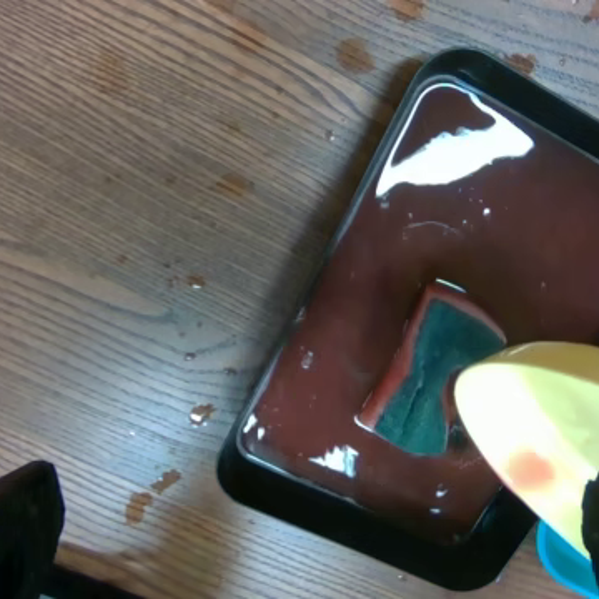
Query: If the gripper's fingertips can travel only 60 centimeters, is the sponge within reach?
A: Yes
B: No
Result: A
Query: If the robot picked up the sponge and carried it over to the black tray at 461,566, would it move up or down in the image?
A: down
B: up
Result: A
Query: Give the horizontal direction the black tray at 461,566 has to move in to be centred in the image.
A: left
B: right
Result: A
